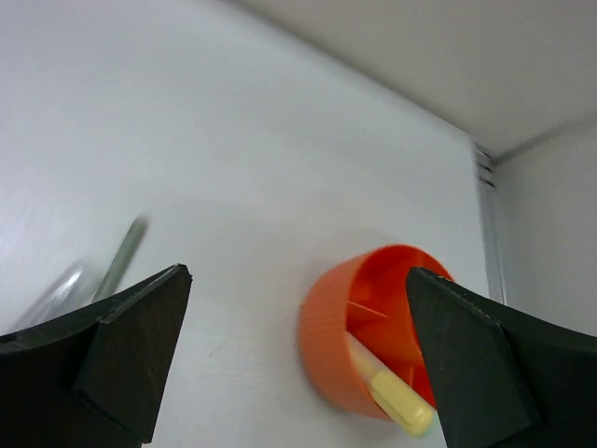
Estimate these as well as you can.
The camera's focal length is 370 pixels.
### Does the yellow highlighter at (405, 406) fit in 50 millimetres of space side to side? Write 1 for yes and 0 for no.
1

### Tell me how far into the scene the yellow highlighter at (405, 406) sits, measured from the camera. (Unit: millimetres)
258

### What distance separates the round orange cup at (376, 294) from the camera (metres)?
0.360

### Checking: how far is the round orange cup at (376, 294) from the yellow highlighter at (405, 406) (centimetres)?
11.9

